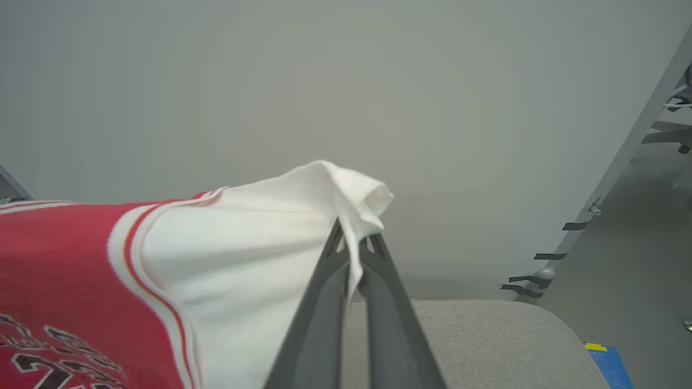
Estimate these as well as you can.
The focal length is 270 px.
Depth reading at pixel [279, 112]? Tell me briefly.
Approximately 383mm.
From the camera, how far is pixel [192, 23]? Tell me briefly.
It's 312mm away.
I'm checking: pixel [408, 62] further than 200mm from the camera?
yes
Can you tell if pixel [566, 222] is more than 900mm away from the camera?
no
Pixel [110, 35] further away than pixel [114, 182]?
no
